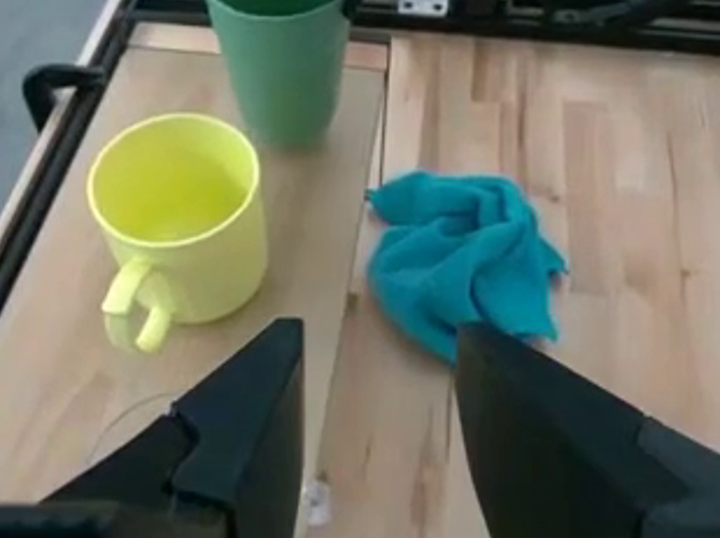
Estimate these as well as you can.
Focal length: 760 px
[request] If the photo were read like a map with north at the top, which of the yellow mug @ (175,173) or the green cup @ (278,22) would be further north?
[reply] the green cup
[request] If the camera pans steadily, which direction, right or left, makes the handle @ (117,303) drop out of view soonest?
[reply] right
